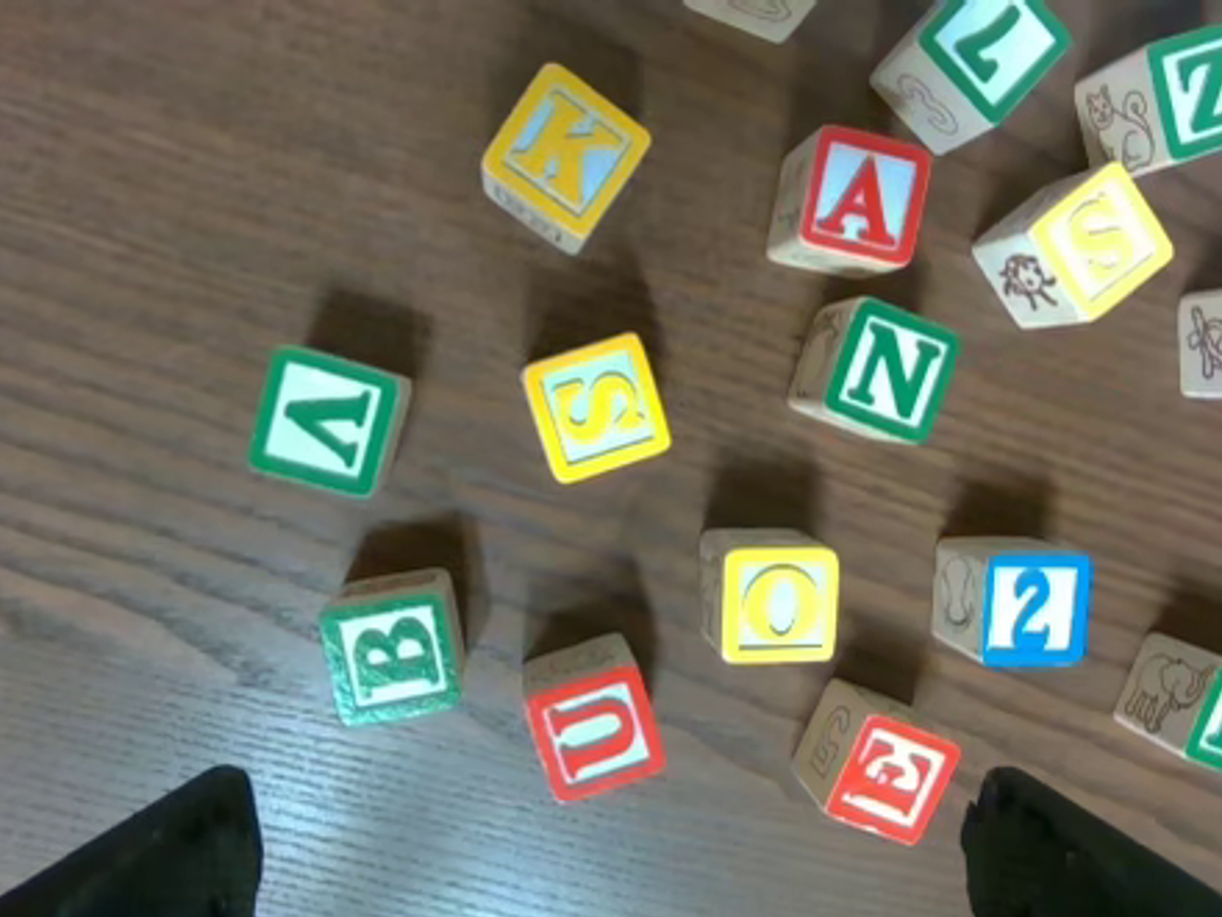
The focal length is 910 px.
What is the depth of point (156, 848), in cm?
7.5
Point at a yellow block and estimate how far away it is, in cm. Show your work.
Pixel: (590, 387)
Edges: (536, 428), (655, 389)
Size in the image = √((655 − 536)² + (428 − 389)²) = 125 px
True size ≈ 3.0 cm
Depth = focal length × true size / size in the image = 910 × 3.0 / 125 = 21.8 cm
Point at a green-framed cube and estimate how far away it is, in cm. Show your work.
Pixel: (881, 357)
Edges: (853, 432), (897, 309)
Size in the image = √((897 − 853)² + (432 − 309)²) = 131 px
True size ≈ 3.2 cm
Depth = focal length × true size / size in the image = 910 × 3.2 / 131 = 22.2 cm
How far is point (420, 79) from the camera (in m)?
0.234
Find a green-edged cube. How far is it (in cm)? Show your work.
Pixel: (337, 401)
Edges: (263, 404), (396, 441)
Size in the image = √((396 − 263)² + (441 − 404)²) = 138 px
True size ≈ 3.2 cm
Depth = focal length × true size / size in the image = 910 × 3.2 / 138 = 21.1 cm
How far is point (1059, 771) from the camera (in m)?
0.279
